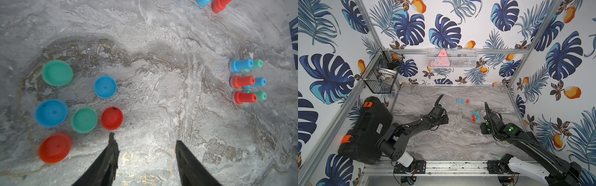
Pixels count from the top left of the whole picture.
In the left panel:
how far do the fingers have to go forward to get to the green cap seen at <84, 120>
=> roughly 1.2 inches
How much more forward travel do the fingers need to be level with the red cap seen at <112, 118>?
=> roughly 1.6 inches
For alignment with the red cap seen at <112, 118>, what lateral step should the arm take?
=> left: 1.7 inches
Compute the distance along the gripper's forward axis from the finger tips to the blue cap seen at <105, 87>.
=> roughly 2.2 inches
